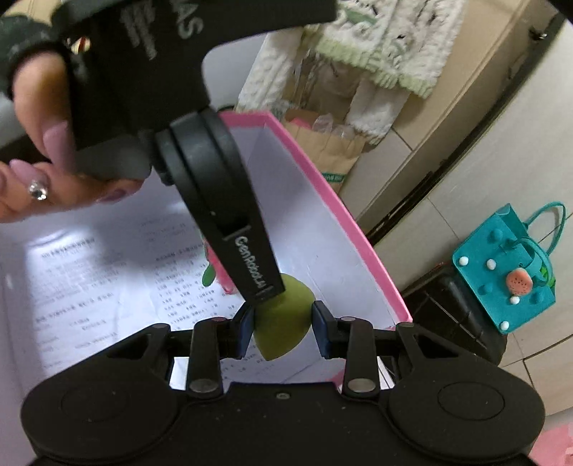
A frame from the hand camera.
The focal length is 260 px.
Can you measure the spot at <89, 209> to the green foam teardrop located at <283, 323>? Answer: Around 190mm, point to point.
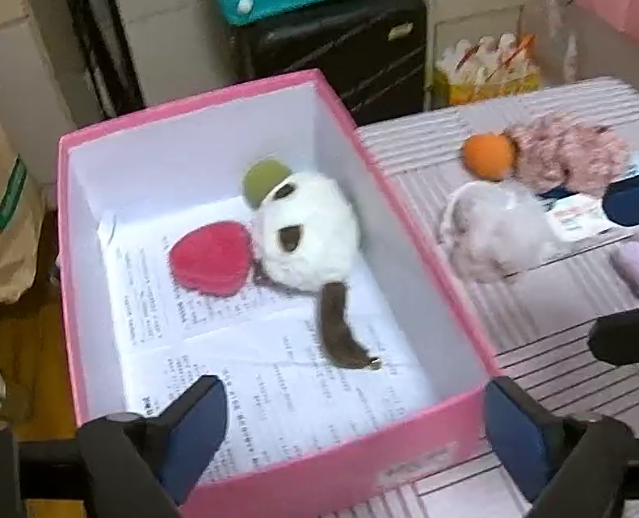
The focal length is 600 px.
Can you measure the pink box located at <429, 424> to the spot at <571, 483>? Answer: Around 201mm, point to point.
